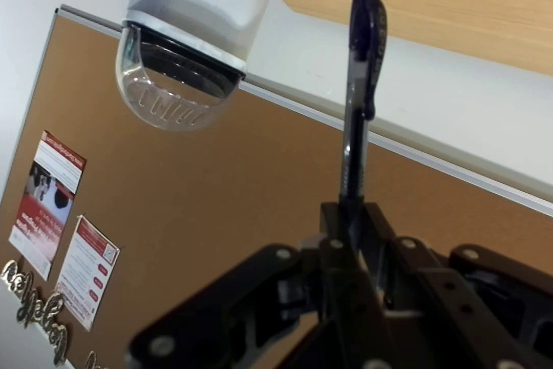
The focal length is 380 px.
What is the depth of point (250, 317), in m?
0.10
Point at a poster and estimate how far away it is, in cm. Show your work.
Location: (58, 165)
Edge pixels: (26, 259), (65, 145)
Apparent size = sqrt((65 - 26)^2 + (259 - 145)^2) = 120 px
Real size: about 42.2 cm
Distance from the camera = focal length * real size / apparent size = 380 * 42.2 / 120 = 133.6 cm
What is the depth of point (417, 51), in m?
0.70
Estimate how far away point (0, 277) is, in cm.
135.6
